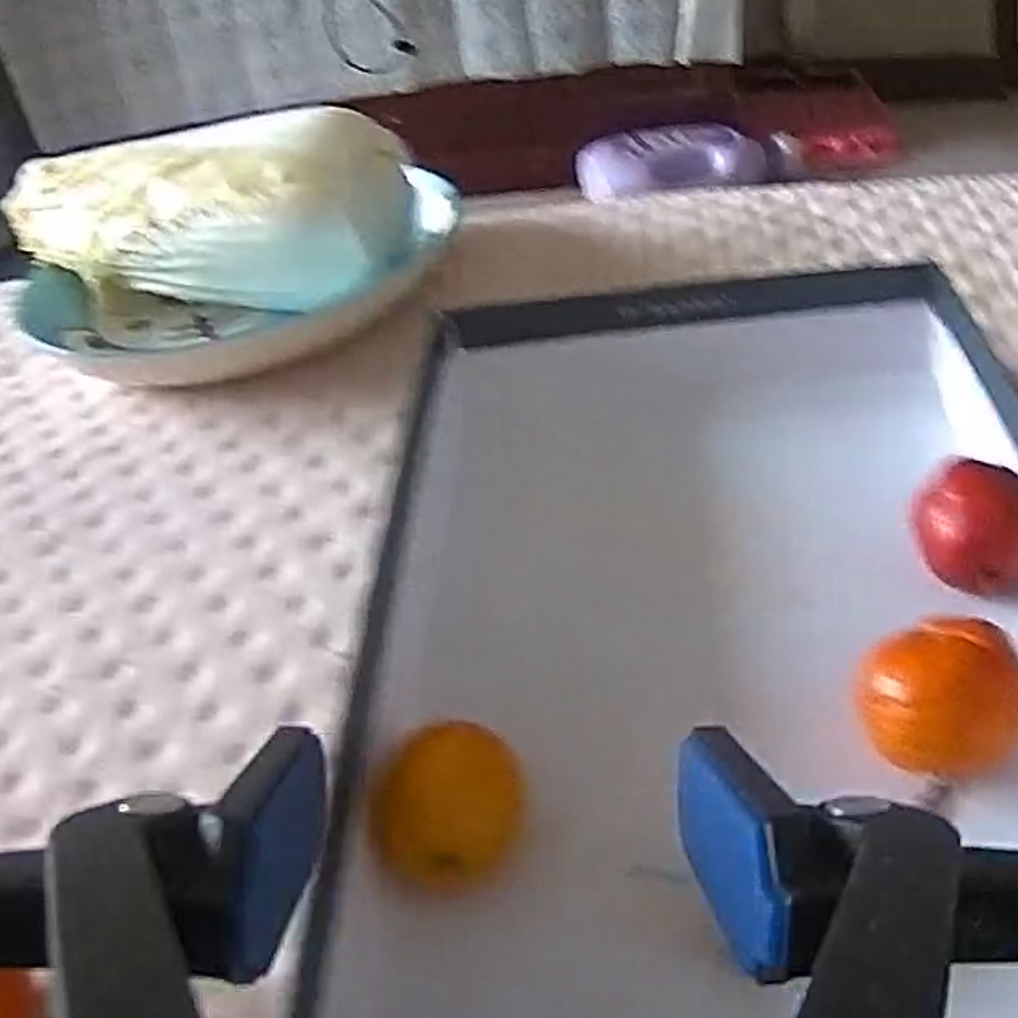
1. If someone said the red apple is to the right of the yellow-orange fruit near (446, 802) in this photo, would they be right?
yes
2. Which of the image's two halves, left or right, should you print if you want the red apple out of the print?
left
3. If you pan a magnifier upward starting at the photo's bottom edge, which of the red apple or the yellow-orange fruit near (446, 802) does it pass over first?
the yellow-orange fruit
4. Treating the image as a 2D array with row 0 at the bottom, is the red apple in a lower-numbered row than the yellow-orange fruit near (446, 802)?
no
